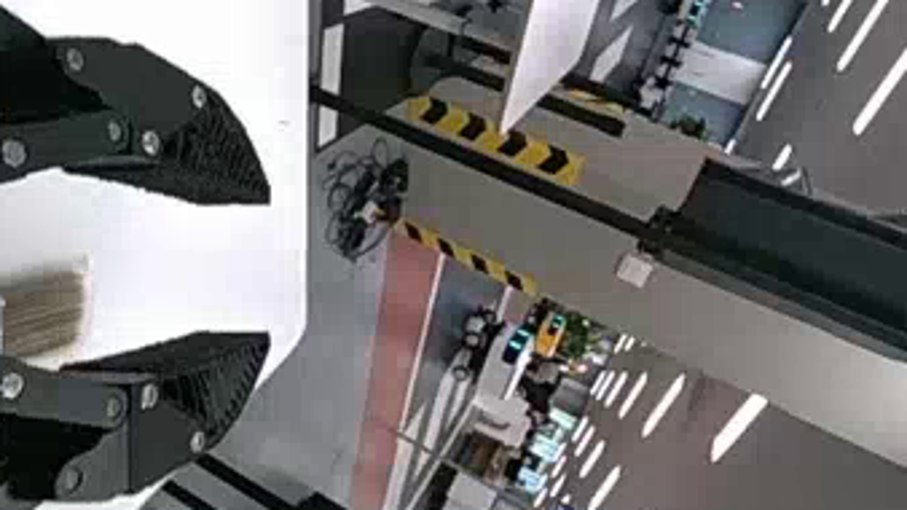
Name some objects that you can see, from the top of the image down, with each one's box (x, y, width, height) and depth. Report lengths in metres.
- black metal beam: [459, 38, 193, 80], 2.723 m
- black metal beam: [424, 54, 201, 83], 2.351 m
- black cable bundle: [322, 137, 86, 126], 2.484 m

